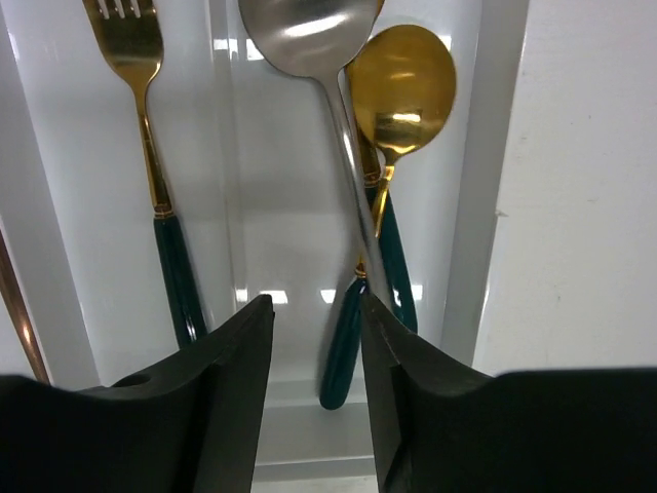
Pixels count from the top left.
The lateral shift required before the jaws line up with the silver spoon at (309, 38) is 0.2 centimetres left.
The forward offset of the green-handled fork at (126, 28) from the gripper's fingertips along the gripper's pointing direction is 7.4 centimetres.
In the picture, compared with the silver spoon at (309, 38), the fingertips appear lower.
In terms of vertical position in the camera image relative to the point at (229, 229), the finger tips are further down.
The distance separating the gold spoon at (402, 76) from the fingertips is 9.3 centimetres.
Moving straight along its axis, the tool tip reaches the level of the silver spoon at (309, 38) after 6.9 centimetres.
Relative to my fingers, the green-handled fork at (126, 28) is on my left.
